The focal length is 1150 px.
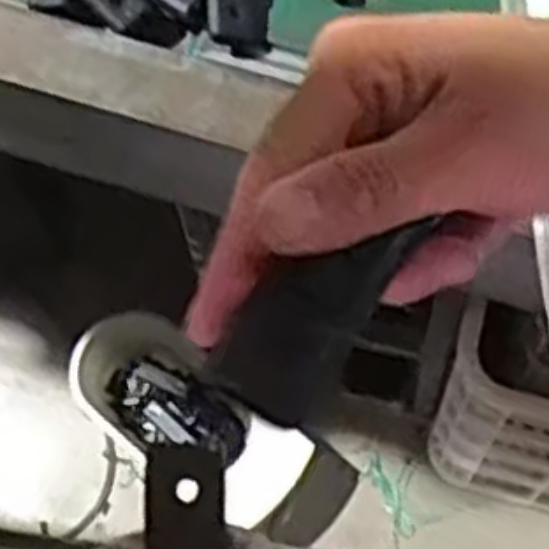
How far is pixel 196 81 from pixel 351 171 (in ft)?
1.244

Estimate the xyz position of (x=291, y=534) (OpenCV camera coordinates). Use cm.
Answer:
(2.1, 31.9, 140.7)

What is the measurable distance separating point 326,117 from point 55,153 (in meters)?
0.431

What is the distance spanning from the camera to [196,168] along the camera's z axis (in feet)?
2.126

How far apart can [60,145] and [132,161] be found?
47 millimetres

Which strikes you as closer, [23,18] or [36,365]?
[23,18]

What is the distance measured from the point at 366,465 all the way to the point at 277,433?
0.175 m

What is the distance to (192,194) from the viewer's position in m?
0.682

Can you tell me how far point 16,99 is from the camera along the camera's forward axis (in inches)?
25.56

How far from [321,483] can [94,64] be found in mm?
881

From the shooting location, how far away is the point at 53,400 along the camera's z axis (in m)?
1.462

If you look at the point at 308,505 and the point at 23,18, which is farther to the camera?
the point at 308,505

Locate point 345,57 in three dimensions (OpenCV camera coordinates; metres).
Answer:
(0.018, -0.055, 0.294)

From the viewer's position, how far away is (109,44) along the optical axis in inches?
25.11

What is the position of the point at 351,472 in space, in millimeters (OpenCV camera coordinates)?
(95, 247, 1429)

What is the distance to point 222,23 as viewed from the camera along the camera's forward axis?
63.3 cm

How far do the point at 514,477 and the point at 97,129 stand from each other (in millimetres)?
821

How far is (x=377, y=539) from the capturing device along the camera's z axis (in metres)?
1.375

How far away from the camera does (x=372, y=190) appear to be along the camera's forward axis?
268 millimetres

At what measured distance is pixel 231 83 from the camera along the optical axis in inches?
24.87
